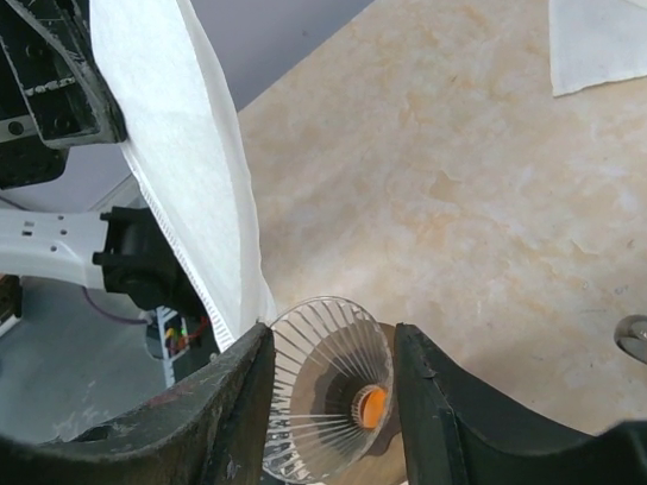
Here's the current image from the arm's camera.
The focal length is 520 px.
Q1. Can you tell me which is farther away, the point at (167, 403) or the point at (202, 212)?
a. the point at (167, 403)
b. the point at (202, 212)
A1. b. the point at (202, 212)

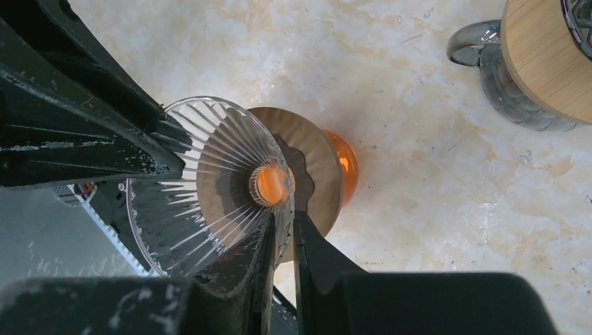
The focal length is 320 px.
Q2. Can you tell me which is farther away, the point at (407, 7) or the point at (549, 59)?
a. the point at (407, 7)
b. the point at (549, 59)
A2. a. the point at (407, 7)

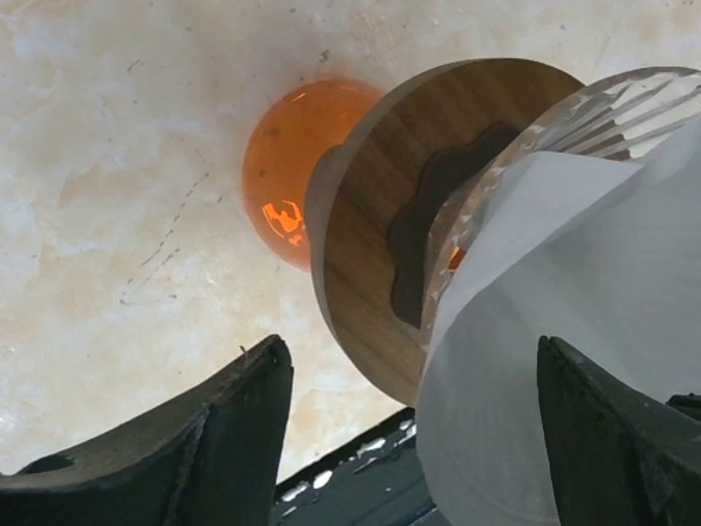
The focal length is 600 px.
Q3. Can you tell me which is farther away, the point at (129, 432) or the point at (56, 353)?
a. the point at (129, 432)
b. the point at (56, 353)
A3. b. the point at (56, 353)

